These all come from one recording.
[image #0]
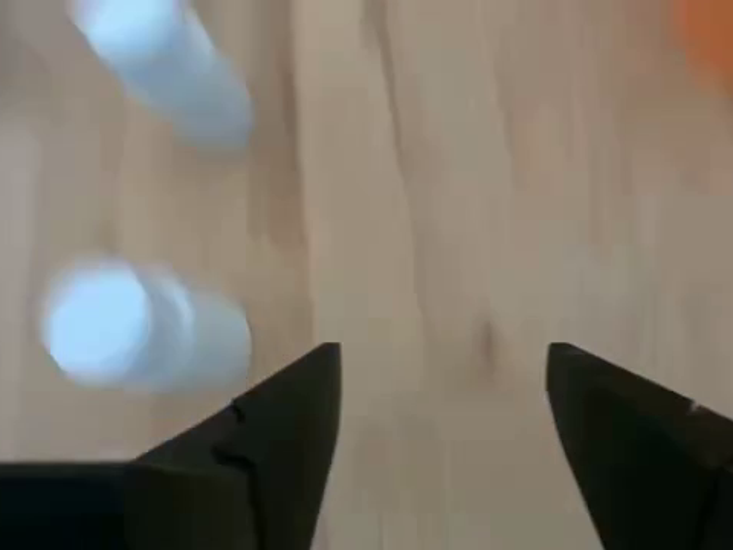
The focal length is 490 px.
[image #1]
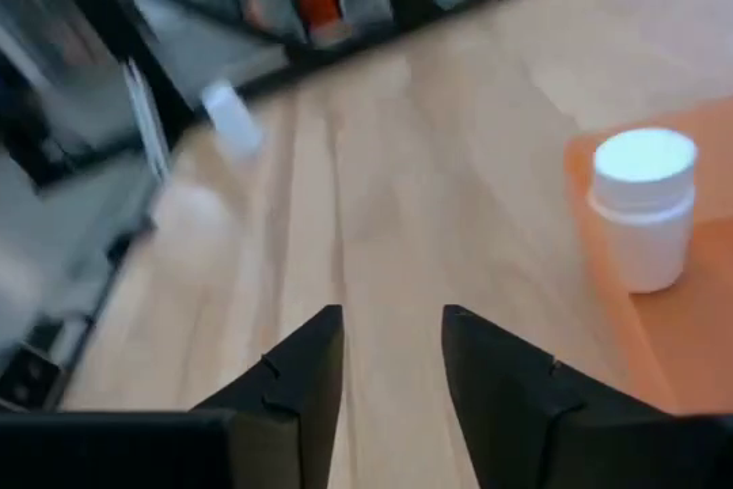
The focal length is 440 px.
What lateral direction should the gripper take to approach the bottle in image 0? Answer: left
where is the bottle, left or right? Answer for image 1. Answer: right
